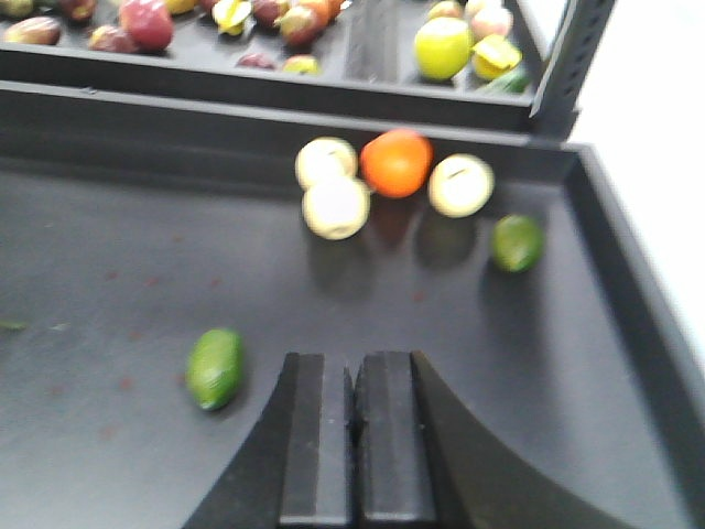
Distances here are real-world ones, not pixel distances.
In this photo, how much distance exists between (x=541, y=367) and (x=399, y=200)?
31.0cm

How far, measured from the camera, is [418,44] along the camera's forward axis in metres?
1.024

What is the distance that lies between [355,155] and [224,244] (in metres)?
0.249

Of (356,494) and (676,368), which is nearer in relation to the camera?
(356,494)

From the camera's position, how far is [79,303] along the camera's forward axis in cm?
60.6

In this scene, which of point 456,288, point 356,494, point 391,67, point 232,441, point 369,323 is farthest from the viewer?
point 391,67

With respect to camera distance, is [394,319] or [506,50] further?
[506,50]

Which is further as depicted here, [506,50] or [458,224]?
[506,50]

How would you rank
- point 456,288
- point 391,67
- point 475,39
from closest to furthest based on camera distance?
point 456,288
point 391,67
point 475,39

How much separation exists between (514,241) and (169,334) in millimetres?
416

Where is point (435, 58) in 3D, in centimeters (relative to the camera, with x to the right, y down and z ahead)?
(15.5, -35.0, 100.6)

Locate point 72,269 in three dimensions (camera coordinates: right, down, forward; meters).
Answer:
(-0.330, 0.026, 0.643)

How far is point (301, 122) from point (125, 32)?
1.346 ft

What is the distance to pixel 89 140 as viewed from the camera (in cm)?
82.8

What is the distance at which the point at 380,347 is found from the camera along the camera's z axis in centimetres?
59.3

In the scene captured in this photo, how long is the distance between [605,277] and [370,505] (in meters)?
0.680

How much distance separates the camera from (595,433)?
539mm

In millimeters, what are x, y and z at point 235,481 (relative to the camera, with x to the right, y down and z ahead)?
(-17, 34, 80)

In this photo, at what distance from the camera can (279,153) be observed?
83.5 centimetres

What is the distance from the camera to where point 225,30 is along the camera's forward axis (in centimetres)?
109.7

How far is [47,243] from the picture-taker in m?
0.670

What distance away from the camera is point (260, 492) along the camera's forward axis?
7.8 centimetres

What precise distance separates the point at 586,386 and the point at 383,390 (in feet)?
1.785
